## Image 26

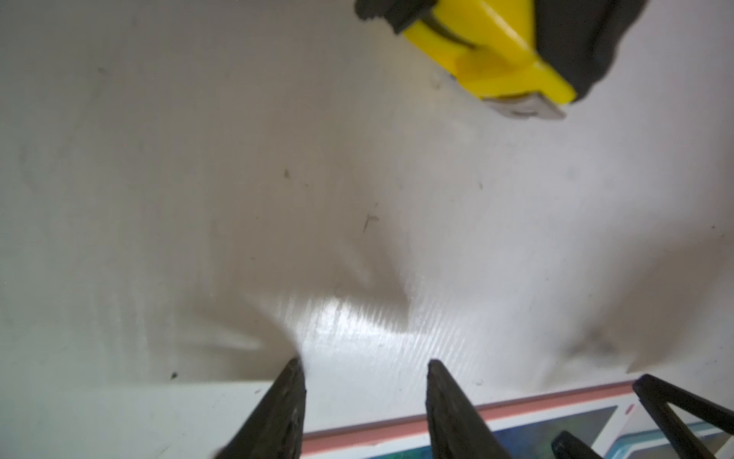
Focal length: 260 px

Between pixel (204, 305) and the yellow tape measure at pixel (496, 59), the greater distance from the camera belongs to pixel (204, 305).
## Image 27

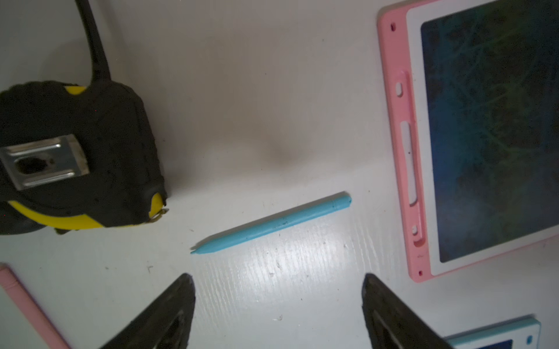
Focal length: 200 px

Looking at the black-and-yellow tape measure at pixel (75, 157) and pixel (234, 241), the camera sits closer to the black-and-yellow tape measure at pixel (75, 157).
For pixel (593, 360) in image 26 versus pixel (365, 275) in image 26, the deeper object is pixel (593, 360) in image 26.
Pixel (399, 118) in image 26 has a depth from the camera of 75 millimetres.
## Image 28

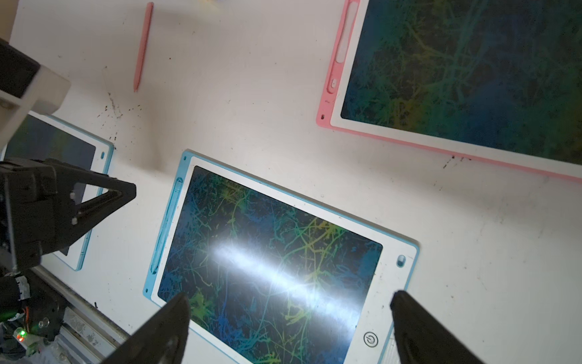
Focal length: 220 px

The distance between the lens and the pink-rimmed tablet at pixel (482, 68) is 197 millimetres.
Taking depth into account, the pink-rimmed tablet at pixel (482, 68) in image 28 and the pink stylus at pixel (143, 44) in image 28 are 402 millimetres apart.
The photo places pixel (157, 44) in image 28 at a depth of 305 millimetres.
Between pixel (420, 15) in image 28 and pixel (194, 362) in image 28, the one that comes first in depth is pixel (420, 15) in image 28.
